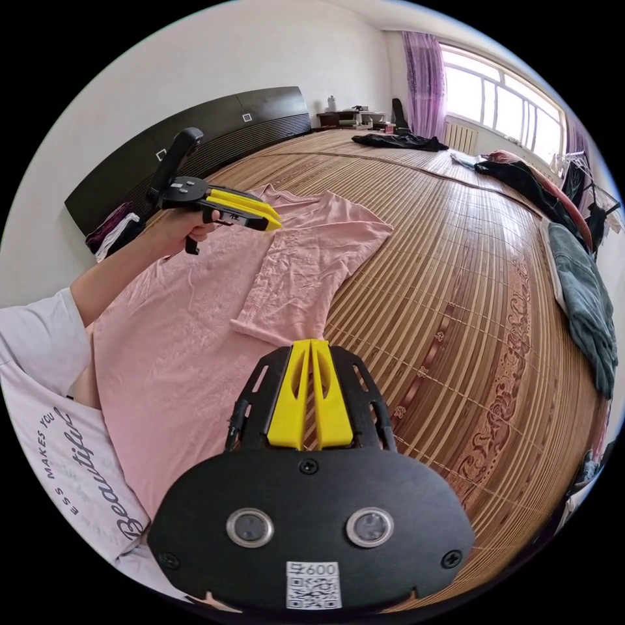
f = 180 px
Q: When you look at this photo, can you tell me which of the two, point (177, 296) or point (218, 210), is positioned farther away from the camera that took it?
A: Point (177, 296).
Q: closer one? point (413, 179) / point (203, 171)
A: Point (413, 179).
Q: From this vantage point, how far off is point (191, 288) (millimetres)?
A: ~301 millimetres.
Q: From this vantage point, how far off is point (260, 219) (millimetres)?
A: ~210 millimetres.
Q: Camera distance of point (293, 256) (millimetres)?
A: ~279 millimetres.
